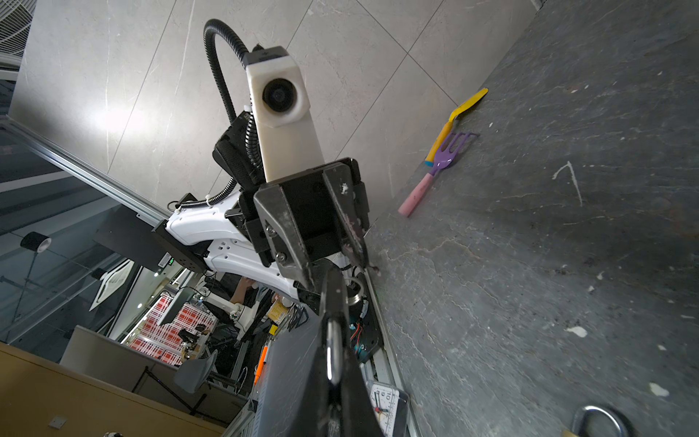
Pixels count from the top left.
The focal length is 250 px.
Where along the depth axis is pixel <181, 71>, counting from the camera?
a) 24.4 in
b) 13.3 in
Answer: a)
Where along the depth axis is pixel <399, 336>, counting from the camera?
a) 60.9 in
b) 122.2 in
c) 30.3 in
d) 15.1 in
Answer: d)
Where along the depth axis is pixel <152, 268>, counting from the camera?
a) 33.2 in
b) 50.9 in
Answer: a)
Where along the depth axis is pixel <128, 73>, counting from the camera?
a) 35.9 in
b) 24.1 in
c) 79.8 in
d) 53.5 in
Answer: b)
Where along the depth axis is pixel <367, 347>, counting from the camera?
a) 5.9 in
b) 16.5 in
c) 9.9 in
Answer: b)
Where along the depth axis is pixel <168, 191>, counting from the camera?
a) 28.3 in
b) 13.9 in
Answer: a)
